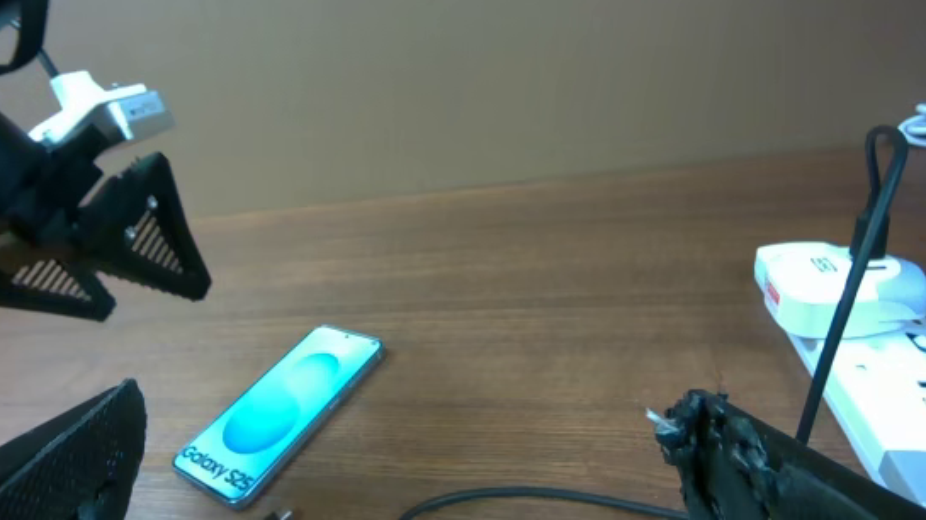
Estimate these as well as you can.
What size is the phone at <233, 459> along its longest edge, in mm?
142 mm
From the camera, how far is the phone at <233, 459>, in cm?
32.6 cm
